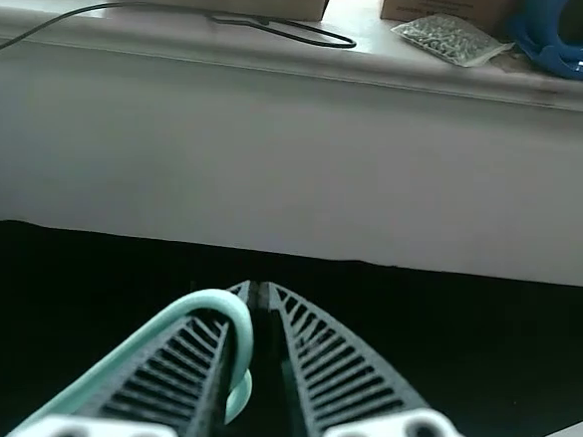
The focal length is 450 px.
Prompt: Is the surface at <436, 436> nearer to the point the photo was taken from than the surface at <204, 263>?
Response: Yes.

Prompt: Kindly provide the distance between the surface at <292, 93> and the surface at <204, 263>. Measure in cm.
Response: 25.1

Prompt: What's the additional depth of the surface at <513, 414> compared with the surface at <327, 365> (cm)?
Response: 33.6

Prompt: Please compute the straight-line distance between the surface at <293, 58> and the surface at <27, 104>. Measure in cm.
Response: 24.7

